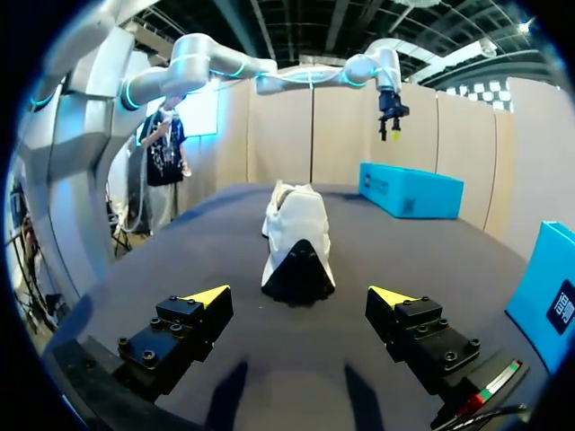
The distance between the lens and the shoe seen at <295, 224> is 18.8 centimetres.
Comparing pixel <313, 257> with pixel <453, 174>, the nearer to the camera is pixel <313, 257>.
Pixel <369, 145> is at a depth of 177.7 centimetres.
The straight-line distance between the shoe seen at <295, 224> and pixel <313, 257> is 3.7 centimetres.
The estimated depth of pixel <191, 262> from the camera is 26.9 centimetres.
The estimated distance from pixel <453, 174> to pixel <191, 262> is 233.4 centimetres.
Out of pixel <256, 259> and pixel <428, 316>, closest to the camera is pixel <428, 316>.
Along the camera's viewing axis, pixel <340, 324> is 17.5 centimetres out.
